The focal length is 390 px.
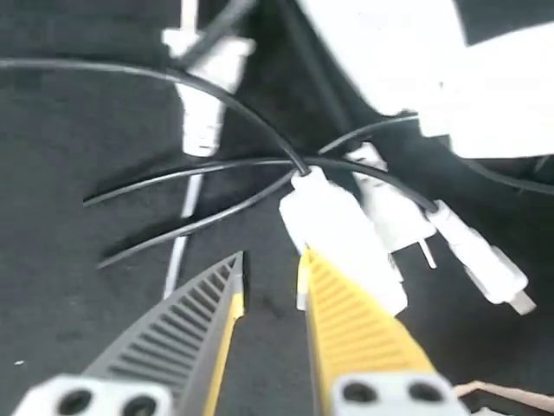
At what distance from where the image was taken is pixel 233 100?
4.82 inches

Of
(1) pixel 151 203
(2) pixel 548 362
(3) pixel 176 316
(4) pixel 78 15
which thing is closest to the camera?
(3) pixel 176 316

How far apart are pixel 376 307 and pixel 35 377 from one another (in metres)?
0.174

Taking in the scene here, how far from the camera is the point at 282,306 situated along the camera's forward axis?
167mm

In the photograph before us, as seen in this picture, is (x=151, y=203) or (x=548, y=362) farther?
(x=548, y=362)

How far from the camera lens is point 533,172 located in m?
0.140

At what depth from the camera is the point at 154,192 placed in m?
0.147

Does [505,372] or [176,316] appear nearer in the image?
[176,316]

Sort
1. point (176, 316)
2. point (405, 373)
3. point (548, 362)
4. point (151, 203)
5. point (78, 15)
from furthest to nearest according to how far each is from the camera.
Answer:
1. point (548, 362)
2. point (151, 203)
3. point (78, 15)
4. point (176, 316)
5. point (405, 373)

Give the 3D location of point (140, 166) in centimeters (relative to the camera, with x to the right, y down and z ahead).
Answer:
(-4.6, -1.3, 14.3)

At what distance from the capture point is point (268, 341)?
175 millimetres

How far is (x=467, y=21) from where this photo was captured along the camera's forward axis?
0.121m

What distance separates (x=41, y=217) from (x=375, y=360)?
5.20 inches

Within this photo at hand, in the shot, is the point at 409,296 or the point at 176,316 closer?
the point at 176,316

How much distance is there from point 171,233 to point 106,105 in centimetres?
5.2

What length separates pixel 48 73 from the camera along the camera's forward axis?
0.130m

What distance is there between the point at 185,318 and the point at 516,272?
0.388ft

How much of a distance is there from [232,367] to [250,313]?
32 millimetres

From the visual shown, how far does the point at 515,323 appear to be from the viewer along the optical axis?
0.555 ft

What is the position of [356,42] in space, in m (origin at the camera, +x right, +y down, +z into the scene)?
(0.024, -0.044, 0.109)

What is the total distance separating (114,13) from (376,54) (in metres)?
0.081

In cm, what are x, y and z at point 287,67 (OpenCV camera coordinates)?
(0.7, -4.4, 12.8)

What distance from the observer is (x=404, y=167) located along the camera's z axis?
141mm
